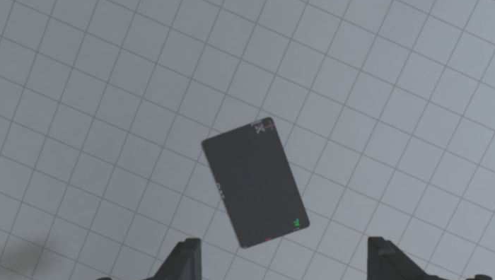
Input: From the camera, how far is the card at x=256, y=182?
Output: I'd say 312 millimetres.
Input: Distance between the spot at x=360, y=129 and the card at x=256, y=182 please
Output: Around 83 millimetres, point to point.
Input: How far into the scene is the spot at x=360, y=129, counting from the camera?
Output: Approximately 305 millimetres.
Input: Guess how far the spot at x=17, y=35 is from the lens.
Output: The camera is 306 millimetres from the spot at x=17, y=35.
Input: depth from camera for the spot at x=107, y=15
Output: Approximately 302 millimetres.
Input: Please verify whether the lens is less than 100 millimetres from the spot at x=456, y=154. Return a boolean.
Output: False
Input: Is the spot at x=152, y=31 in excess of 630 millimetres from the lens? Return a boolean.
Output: False
